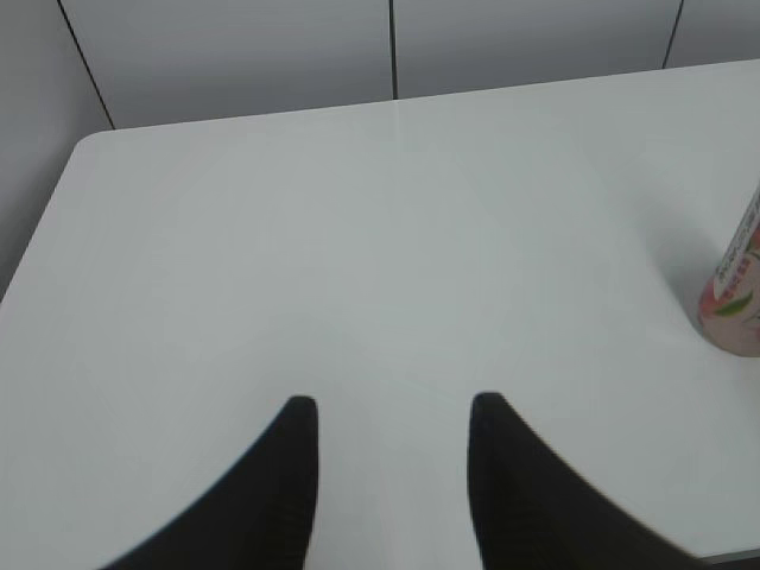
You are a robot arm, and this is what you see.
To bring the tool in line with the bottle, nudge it right.
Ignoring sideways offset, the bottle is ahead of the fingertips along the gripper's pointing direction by 284 mm.
